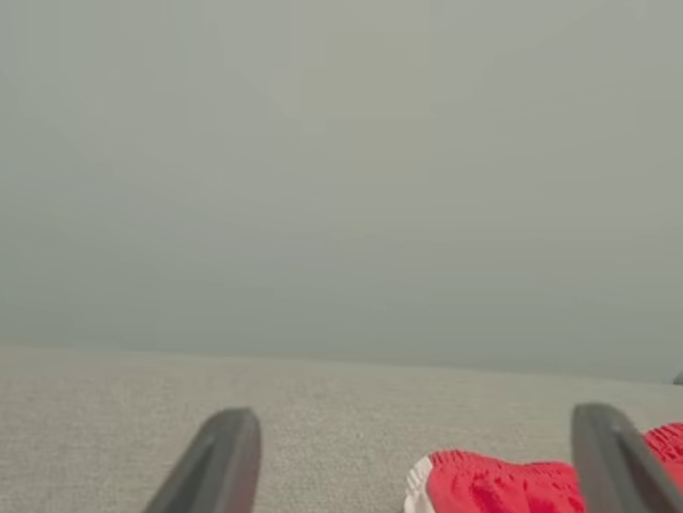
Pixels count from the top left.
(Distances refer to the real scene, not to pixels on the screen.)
[request] Distance from point <116, 169> to point <346, 398>?
[reply] 14.4 inches.
[request] So how far away from us is point <206, 341> in this picture?
[reply] 29.9 inches.
[request] What's the camera depth reading for point <129, 499>?
[reply] 11.7 inches.
[request] Please report the distance between the lens and point <346, 398>.
[reply] 16.1 inches.
[request] Give me the range from the camera to point <547, 264>.
[reply] 30.8 inches.
